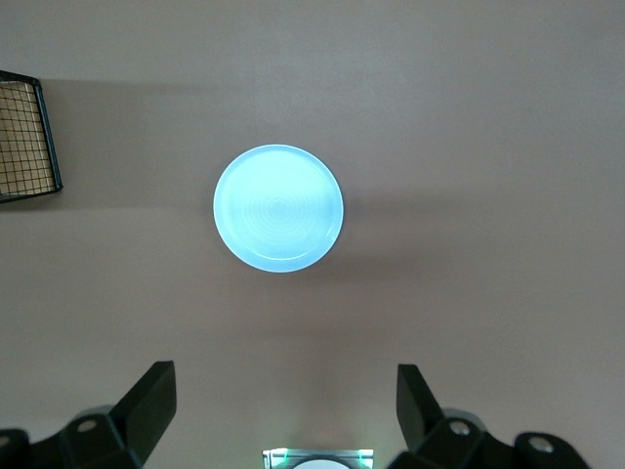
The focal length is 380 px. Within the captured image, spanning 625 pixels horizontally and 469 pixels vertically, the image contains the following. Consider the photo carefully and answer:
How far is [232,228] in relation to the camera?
1.826 feet

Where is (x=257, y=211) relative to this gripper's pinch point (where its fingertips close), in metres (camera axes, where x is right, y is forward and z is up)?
(-0.073, 0.389, 0.095)

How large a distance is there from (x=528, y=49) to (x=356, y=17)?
0.740 feet

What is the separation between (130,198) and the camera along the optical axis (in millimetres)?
558

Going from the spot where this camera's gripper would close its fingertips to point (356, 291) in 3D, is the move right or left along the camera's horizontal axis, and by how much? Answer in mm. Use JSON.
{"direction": "right", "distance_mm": 75}

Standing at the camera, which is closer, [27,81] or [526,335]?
[27,81]

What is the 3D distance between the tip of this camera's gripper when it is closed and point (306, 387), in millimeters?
500

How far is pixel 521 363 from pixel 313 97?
0.521m

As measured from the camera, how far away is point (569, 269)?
555 millimetres

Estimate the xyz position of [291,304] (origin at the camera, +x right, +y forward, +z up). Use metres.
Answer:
(-0.037, 0.590, -0.106)

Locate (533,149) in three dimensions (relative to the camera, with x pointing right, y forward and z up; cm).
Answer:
(30.0, 51.4, 11.9)

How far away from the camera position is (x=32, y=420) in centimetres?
66.8

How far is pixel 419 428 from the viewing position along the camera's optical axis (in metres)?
0.117

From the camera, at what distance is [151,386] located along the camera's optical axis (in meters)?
0.128

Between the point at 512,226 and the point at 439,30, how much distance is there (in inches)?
11.24

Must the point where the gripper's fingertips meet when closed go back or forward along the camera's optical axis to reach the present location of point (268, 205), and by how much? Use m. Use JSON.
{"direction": "forward", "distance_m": 0.387}

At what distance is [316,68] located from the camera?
1.642 feet

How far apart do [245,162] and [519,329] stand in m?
0.487

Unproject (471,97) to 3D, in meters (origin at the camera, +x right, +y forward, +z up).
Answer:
(0.208, 0.501, 0.185)

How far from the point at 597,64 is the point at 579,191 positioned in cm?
16.5

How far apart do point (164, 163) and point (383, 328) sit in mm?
412

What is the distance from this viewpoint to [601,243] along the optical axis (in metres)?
0.543

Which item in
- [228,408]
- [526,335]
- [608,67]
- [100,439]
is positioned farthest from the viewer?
[228,408]

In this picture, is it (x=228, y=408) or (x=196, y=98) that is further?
(x=228, y=408)

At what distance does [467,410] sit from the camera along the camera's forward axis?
62.6cm

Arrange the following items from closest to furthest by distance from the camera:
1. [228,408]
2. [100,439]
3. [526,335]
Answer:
[100,439] < [526,335] < [228,408]

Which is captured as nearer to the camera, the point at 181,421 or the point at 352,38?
the point at 352,38
